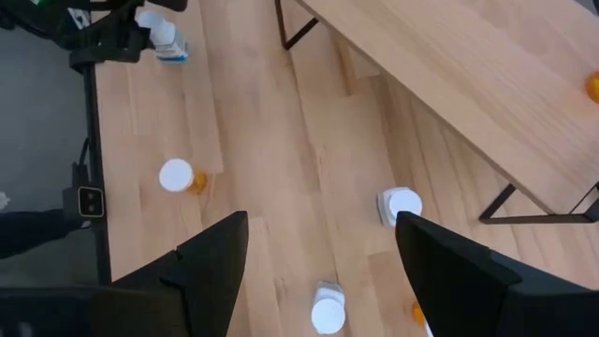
1. Quick sanity check: is the orange bottle at (179, 176) closer than 0.2 m to the end effector tips? Answer yes or no.
no
